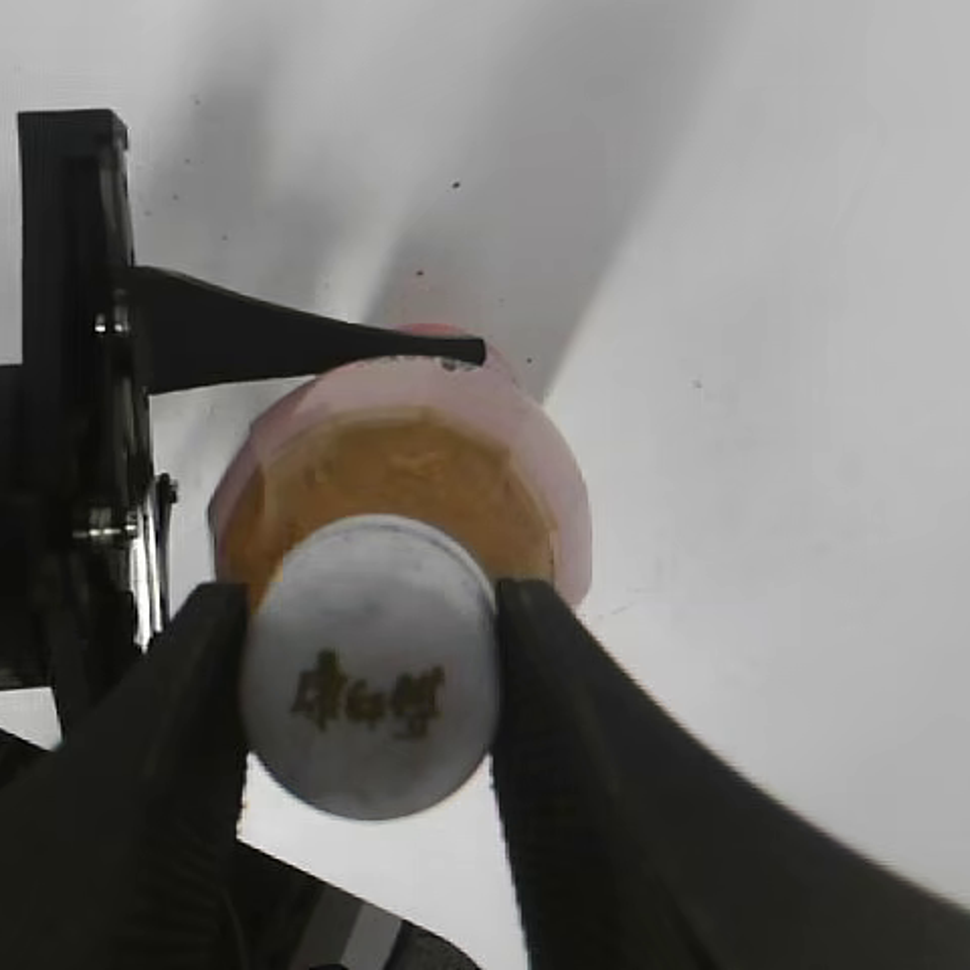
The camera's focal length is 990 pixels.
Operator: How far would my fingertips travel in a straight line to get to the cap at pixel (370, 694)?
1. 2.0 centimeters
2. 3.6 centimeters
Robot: 1. 2.0 centimeters
